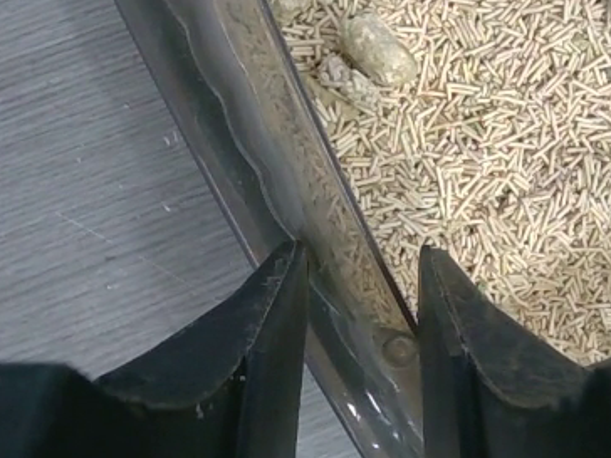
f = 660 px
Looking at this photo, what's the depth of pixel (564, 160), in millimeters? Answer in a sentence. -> The distance between the lens and pixel (564, 160) is 198 millimeters.
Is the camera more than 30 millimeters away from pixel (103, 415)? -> Yes.
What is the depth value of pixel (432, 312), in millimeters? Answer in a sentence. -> From where the picture was taken, pixel (432, 312) is about 105 millimeters away.
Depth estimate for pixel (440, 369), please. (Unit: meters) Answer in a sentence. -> Pixel (440, 369) appears at a camera distance of 0.090 meters.
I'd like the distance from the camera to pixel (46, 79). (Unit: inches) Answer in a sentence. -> Pixel (46, 79) is at a depth of 8.3 inches.
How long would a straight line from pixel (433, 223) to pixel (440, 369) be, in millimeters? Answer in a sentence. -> The estimated distance from pixel (440, 369) to pixel (433, 223) is 111 millimeters.
